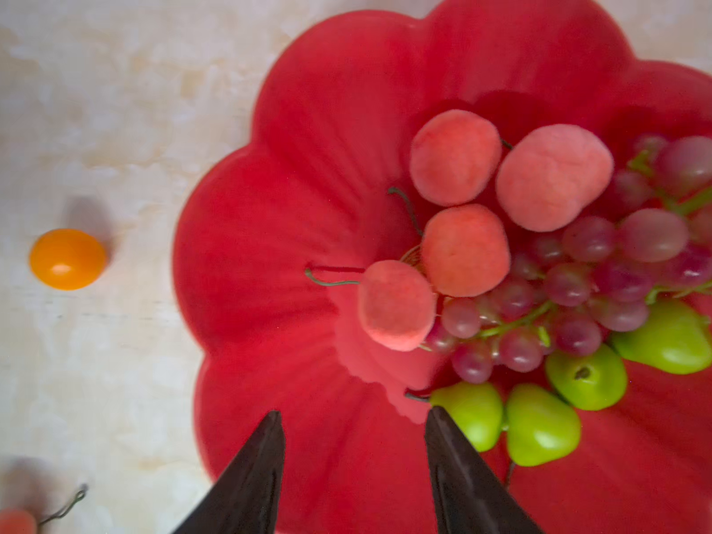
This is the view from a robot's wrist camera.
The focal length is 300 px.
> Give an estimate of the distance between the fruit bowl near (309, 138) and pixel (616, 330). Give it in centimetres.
15.9
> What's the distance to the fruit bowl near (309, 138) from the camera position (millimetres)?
142
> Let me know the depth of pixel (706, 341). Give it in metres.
0.121
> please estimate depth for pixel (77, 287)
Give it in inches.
6.7
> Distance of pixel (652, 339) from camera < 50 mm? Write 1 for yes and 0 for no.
0
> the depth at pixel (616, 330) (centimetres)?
13.0
